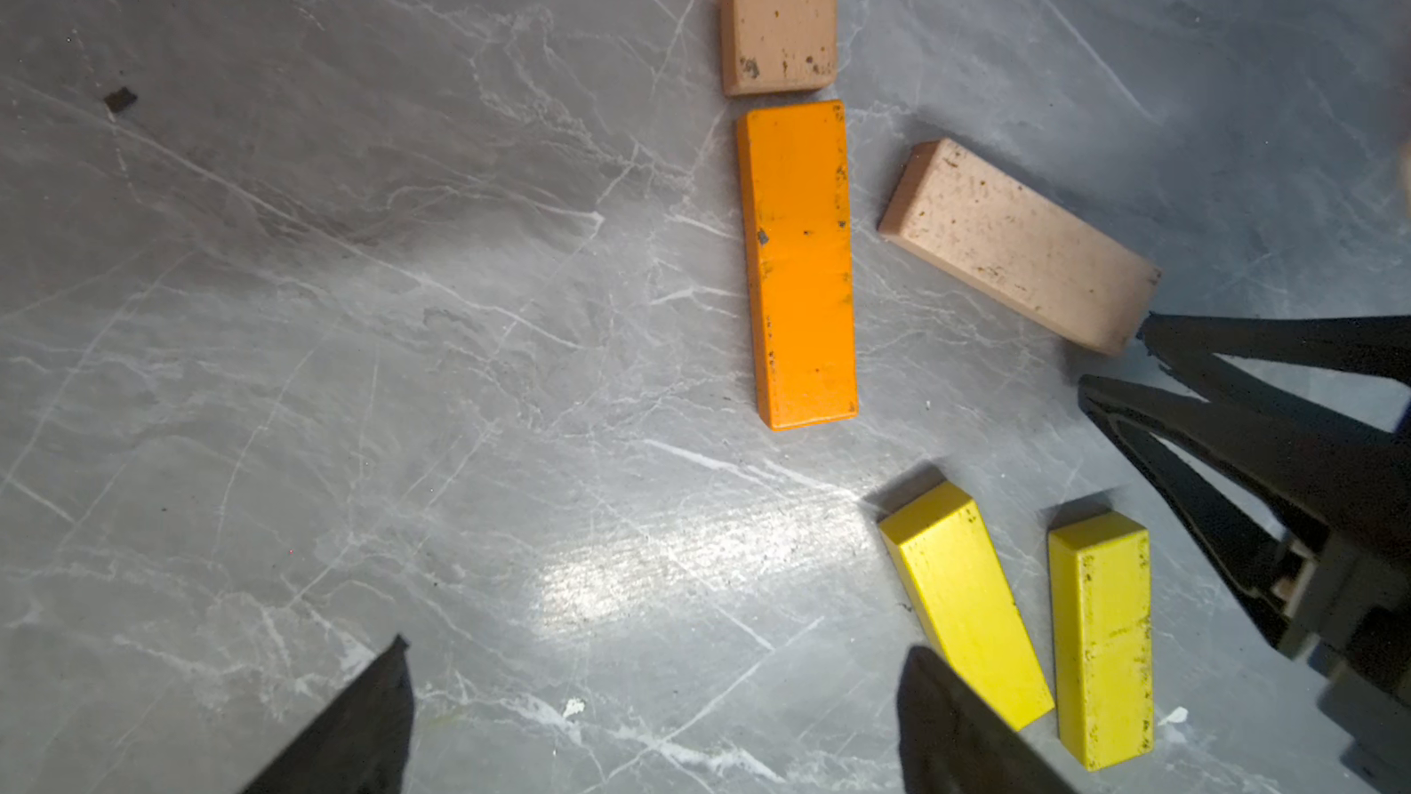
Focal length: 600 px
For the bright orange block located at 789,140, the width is 30 millimeters.
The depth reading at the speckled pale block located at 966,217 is 176 millimeters.
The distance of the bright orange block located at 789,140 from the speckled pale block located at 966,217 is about 59 millimeters.
